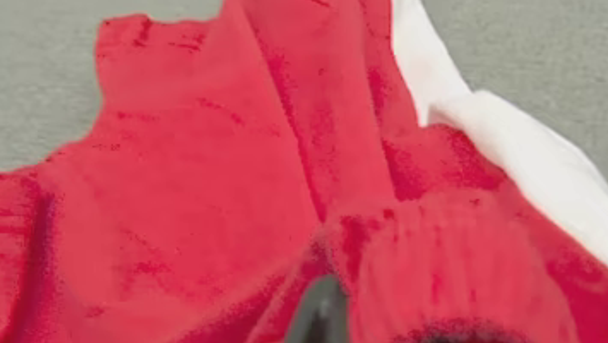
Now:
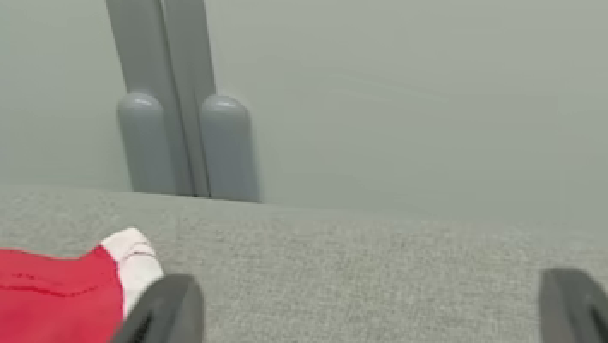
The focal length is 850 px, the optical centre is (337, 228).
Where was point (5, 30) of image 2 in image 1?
out of view
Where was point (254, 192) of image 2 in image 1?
hidden
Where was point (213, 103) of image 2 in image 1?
out of view
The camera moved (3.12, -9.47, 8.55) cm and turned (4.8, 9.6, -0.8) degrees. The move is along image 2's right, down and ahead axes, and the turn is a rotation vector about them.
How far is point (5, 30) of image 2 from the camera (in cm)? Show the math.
Same point in image 1: out of view, so can't triangulate
Depth by eye ≈ 64.7 cm
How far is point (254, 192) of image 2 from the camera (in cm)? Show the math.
Same point in image 1: hidden, so can't triangulate
Depth by eye ≈ 70.8 cm
